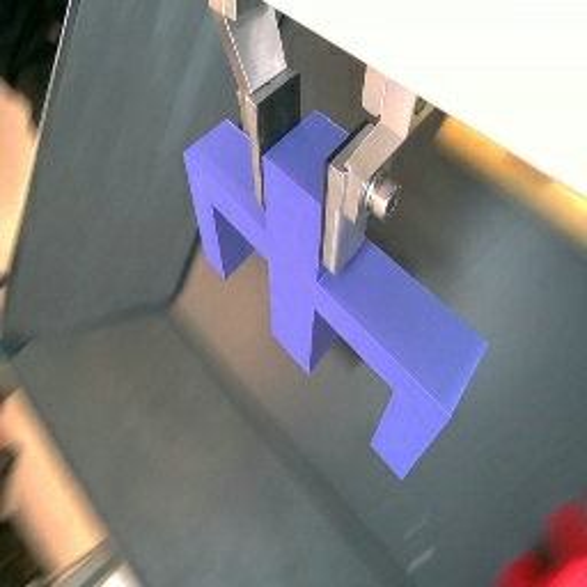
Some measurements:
Guess how far point column 232, row 487 is from the lens. No need to be exact. Answer: Close to 46cm.
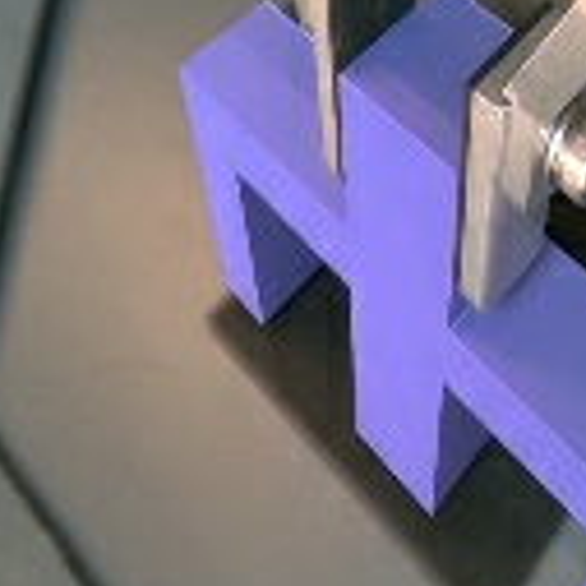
Guess how far point column 103, row 205 is from the lens. No need to be exact. Answer: Close to 33cm.
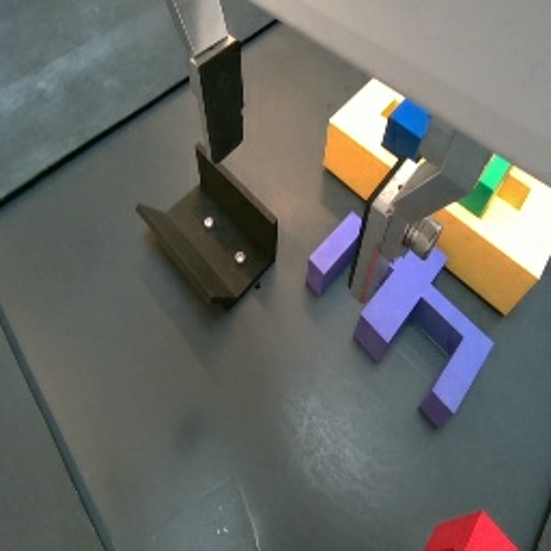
Guess how far point column 298, row 397 is from the lens. No need to be exact. Answer: Close to 30cm.
